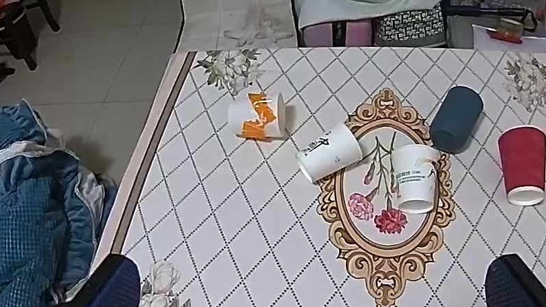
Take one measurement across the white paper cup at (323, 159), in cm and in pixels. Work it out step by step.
True size ≈ 9.4 cm
Endpoints: (303, 172), (356, 139)
Size in the image = √((356 − 303)² + (172 − 139)²) = 62 px
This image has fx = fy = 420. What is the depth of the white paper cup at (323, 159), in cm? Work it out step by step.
Depth = focal length × true size ÷ size in the image = 420 × 9.4 ÷ 62 = 63.7 cm
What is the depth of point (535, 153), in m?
0.602
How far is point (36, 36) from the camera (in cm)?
229.8
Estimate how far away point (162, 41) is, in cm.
214.3
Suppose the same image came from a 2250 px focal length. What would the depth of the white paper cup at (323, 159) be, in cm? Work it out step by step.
Depth = focal length × true size ÷ size in the image = 2250 × 9.4 ÷ 62 = 341.1 cm
